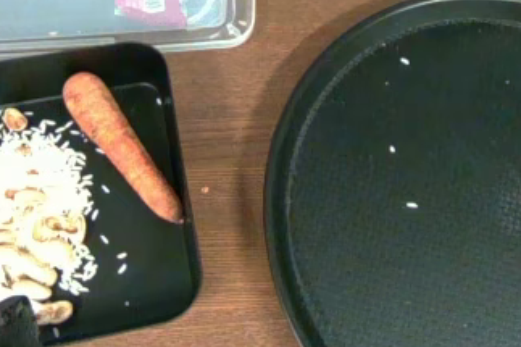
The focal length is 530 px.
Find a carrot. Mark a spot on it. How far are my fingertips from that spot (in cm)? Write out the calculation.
Where the fingertips would meet: pixel (292, 322), depth ≈ 9.5 cm
Carrot: pixel (89, 97), depth ≈ 34.7 cm
Ahead = object depth − fingertip depth = 34.7 − 9.5 = 25.2 cm
Right of the fingertips ≈ -13.7 cm
Down from the fingertips ≈ -6.0 cm
Distance = √(ahead² + right² + down²) = √(25.2² + (-13.7)² + (-6.0)²) = 29.3 cm
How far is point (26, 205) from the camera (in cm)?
33.7
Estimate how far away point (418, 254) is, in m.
0.353
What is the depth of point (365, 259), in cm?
34.8
